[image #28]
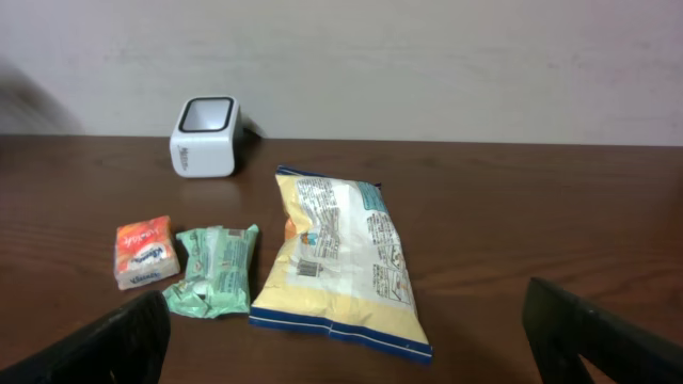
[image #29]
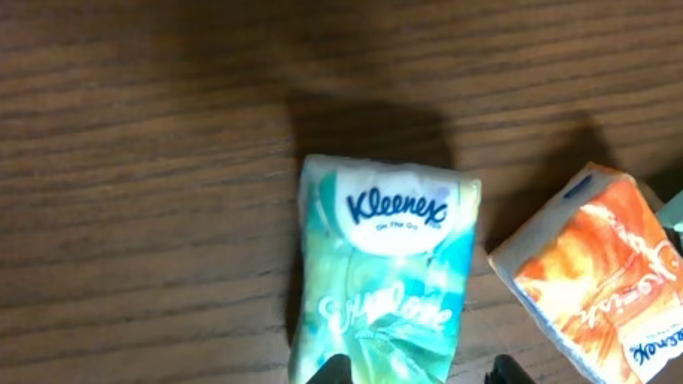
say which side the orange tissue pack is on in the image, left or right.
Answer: Right
